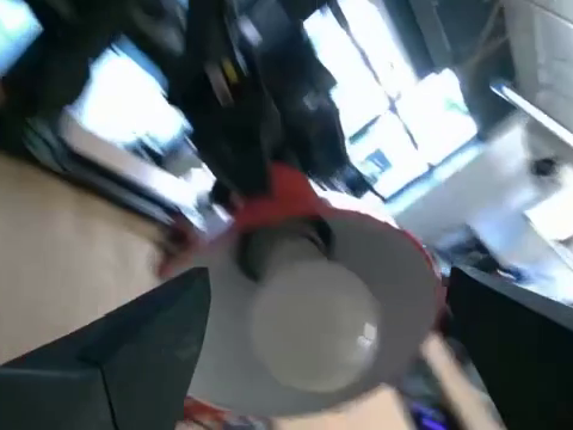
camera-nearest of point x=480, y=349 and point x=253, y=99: Point x=480, y=349.
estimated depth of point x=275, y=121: 26.3 cm.
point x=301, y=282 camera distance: 18.1 cm.
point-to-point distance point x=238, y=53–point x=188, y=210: 66.7 cm.
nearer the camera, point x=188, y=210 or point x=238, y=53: Point x=238, y=53.
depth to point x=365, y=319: 17.8 cm.
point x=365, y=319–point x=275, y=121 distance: 14.8 cm.
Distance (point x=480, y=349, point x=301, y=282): 9.9 cm.
